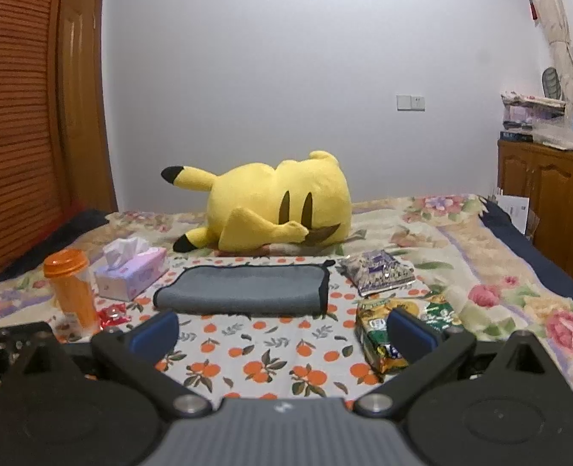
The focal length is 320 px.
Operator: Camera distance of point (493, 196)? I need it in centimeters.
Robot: 157.9 centimeters
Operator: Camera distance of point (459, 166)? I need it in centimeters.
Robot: 169.8 centimeters
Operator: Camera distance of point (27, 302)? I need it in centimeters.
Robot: 52.7 centimeters
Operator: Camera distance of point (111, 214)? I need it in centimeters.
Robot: 113.2 centimeters
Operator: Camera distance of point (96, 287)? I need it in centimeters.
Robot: 61.2 centimeters
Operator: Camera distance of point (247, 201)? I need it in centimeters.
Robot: 78.6 centimeters
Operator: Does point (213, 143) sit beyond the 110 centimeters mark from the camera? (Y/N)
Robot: Y
